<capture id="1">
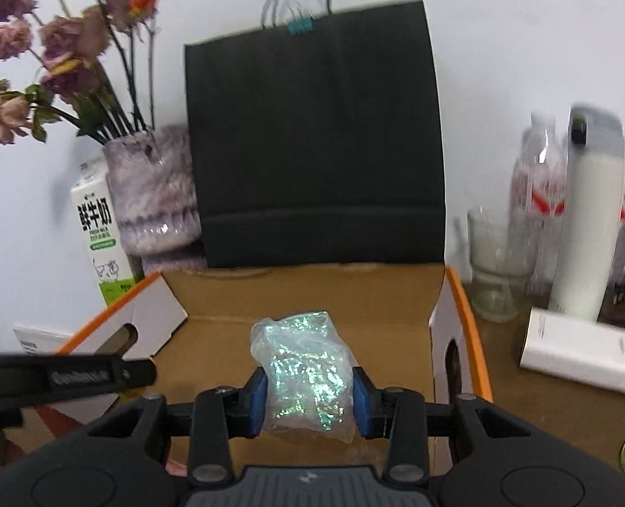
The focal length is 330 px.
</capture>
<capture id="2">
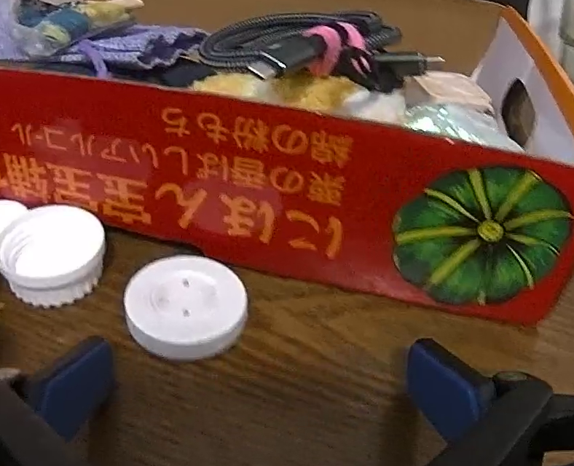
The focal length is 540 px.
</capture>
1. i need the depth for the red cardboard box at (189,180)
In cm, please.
17.8 centimeters
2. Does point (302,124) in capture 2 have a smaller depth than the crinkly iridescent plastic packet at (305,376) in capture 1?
no
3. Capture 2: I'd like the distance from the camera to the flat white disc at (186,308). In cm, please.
17.2 centimeters
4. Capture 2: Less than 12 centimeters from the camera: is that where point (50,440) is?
yes
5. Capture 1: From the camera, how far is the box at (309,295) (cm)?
33.9 centimeters
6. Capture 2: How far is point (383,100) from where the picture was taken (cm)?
20.1 centimeters
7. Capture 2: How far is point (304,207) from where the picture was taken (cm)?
17.6 centimeters
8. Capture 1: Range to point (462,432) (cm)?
6.9 centimeters
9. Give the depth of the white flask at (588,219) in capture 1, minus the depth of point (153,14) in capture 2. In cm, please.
-14.8 centimeters
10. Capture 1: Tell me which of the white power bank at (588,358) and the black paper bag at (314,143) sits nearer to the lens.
the white power bank
